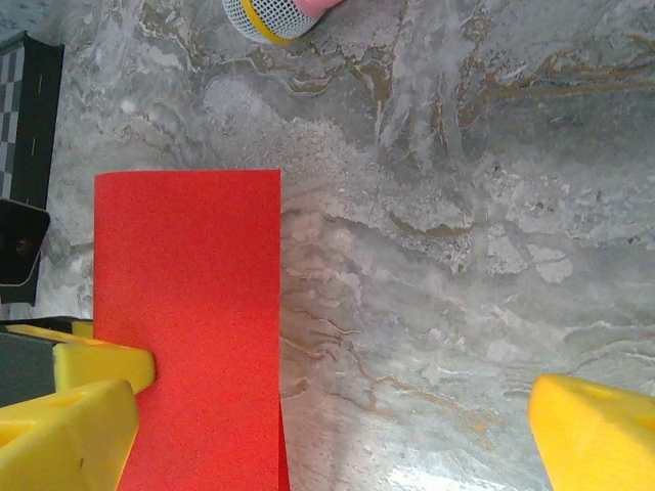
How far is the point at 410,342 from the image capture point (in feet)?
0.594

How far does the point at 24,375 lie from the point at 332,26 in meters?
0.221

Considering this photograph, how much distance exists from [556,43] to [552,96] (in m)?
0.020

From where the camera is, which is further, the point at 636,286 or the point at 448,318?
the point at 448,318

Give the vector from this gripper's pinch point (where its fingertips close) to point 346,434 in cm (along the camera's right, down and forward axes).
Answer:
(0.8, 6.0, 10.9)

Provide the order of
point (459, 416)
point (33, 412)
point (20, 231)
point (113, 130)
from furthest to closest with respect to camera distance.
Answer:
point (113, 130), point (20, 231), point (459, 416), point (33, 412)

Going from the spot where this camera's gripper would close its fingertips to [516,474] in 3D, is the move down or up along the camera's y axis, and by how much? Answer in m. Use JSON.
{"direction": "down", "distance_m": 0.051}

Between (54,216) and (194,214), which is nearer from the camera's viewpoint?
(194,214)

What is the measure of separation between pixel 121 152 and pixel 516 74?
36.6cm

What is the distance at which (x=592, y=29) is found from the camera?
0.141m

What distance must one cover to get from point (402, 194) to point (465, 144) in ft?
0.115

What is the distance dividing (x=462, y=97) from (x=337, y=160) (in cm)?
7.0

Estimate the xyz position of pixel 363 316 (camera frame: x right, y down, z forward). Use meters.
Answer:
(0.017, 0.035, 0.198)

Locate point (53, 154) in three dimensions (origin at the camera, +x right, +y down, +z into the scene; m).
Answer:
(-0.369, -0.122, 0.530)

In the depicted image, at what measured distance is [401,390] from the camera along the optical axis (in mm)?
183

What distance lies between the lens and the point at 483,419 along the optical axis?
159 millimetres

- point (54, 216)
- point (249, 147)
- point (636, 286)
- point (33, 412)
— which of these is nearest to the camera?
point (33, 412)

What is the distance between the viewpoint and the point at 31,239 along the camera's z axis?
0.213 m

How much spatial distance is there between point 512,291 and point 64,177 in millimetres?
537

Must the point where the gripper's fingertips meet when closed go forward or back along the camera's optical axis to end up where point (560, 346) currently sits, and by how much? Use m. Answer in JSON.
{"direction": "forward", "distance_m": 0.050}

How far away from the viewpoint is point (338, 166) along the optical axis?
21.3 cm

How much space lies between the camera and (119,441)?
0.087 meters

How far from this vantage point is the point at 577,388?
0.081m

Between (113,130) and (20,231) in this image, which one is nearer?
(20,231)

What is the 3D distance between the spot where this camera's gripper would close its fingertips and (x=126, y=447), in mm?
49

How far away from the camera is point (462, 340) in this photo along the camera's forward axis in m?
0.166

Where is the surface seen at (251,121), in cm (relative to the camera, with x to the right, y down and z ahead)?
(-5.1, -8.2, 26.2)
